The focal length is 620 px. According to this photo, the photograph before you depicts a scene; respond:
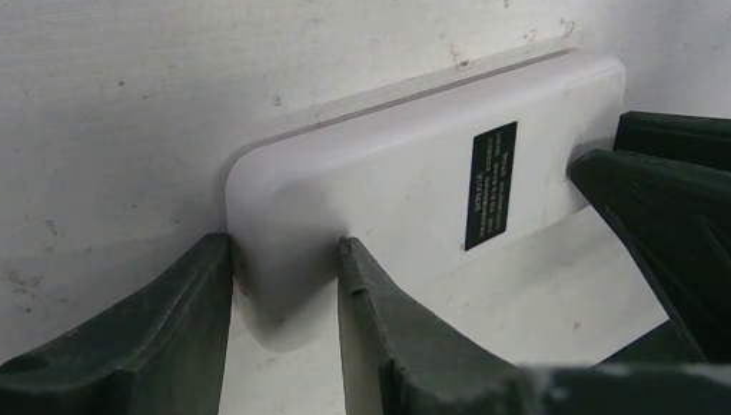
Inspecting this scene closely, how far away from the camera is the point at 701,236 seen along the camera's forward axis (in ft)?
0.575

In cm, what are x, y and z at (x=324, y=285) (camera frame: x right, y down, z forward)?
(-1.1, 1.9, 15.6)

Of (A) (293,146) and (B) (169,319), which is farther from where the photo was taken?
(A) (293,146)

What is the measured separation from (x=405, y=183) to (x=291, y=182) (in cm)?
3.3

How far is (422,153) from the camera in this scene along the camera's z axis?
0.155 m

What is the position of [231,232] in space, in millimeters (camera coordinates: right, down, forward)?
(-32, 6, 145)

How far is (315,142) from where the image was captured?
143mm

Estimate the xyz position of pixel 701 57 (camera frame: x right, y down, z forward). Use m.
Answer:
(0.135, -0.061, 0.259)

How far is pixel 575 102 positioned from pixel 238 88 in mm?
102

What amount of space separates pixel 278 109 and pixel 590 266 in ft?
0.603

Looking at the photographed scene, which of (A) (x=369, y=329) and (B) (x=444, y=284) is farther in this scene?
(B) (x=444, y=284)

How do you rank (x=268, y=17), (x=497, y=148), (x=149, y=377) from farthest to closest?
(x=497, y=148), (x=268, y=17), (x=149, y=377)

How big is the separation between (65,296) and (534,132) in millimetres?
129

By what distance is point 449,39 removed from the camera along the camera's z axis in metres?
0.168

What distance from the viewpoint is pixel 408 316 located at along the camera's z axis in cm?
9.5

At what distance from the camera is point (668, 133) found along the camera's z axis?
0.202 meters

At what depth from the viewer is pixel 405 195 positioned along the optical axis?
15.7cm

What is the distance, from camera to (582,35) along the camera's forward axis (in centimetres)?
20.4

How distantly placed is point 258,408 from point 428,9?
0.405ft

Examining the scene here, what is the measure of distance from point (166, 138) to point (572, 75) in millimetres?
118

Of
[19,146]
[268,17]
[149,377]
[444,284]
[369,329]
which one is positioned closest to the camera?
[149,377]

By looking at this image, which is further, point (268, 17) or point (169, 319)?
point (268, 17)

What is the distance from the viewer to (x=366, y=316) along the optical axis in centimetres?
9.5
